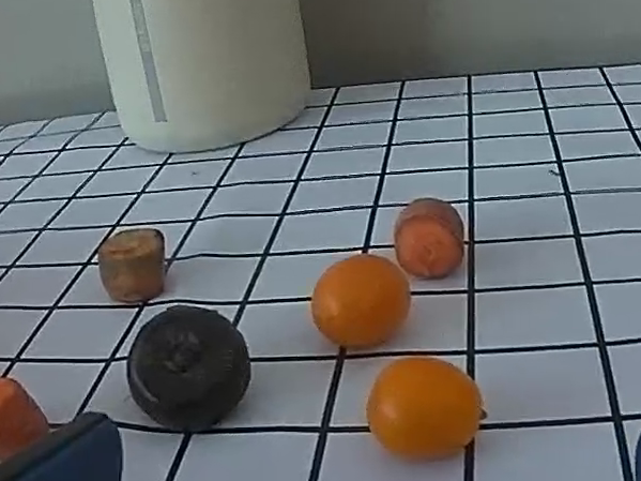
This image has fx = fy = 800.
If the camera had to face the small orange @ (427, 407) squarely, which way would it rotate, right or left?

right

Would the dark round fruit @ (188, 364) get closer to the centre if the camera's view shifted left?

yes

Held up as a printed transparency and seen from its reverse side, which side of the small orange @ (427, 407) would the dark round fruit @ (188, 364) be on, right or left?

right

